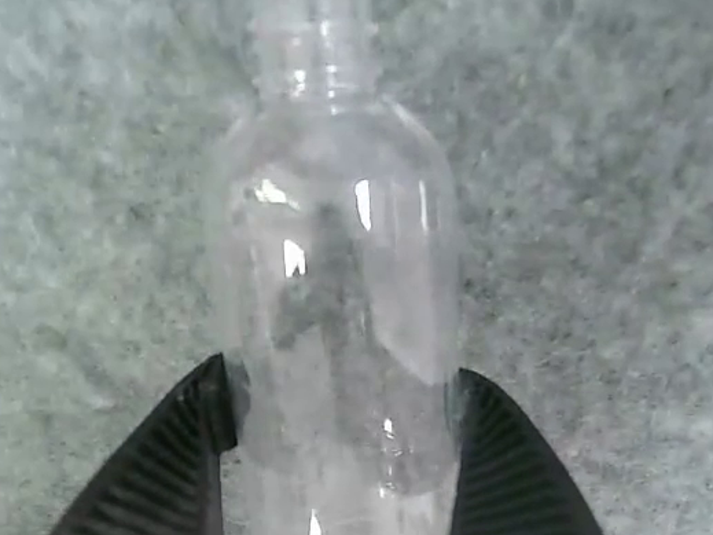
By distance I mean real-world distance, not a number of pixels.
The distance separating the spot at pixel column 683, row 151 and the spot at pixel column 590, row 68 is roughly 1.0 in.
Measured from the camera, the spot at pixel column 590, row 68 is 4.5 in away.
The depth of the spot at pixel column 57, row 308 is 5.2 in.
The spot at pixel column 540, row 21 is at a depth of 4.4 in.
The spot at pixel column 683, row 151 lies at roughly 4.7 in from the camera.
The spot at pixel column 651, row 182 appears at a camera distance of 4.8 in.
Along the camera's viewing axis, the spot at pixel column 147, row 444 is 3.9 in out.
